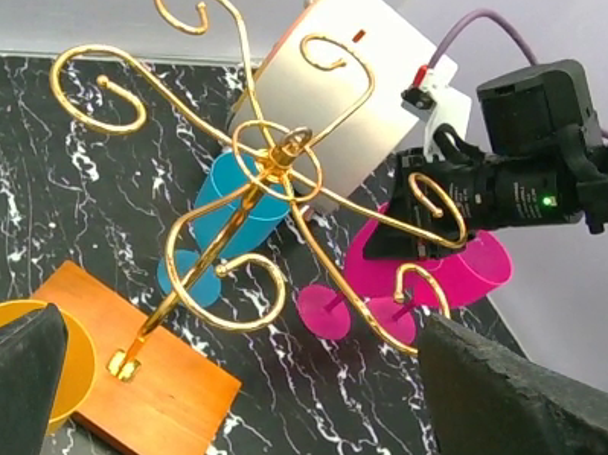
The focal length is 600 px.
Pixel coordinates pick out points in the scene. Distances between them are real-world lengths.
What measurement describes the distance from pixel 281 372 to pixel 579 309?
1.545 feet

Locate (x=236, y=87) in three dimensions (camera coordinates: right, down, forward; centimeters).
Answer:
(-10.3, -21.1, 90.4)

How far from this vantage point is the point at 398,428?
68.1 cm

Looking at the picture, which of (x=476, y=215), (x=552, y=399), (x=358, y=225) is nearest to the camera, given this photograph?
(x=552, y=399)

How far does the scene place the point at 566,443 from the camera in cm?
8.2

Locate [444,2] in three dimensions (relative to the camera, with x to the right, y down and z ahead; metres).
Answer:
(0.223, -0.362, 0.992)

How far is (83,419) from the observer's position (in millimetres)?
487

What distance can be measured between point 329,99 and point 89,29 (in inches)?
14.12

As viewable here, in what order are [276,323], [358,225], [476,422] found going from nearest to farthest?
[476,422]
[276,323]
[358,225]

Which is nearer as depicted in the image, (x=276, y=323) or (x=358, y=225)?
(x=276, y=323)

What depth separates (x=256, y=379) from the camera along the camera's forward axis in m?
0.62

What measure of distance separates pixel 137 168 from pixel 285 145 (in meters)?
0.43

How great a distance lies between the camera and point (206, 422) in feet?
1.77

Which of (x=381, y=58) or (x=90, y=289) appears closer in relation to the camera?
(x=90, y=289)

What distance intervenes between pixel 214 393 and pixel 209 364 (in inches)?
1.17

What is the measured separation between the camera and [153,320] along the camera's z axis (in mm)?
420

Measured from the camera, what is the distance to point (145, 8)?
2.615 ft

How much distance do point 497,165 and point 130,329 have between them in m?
0.35

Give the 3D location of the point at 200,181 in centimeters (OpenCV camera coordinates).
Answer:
(-13.1, -5.7, 74.7)

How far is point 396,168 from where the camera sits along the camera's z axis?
53.8cm

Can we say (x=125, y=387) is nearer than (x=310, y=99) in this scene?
Yes

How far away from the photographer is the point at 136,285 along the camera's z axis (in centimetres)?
60.9

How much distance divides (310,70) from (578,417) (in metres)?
0.60
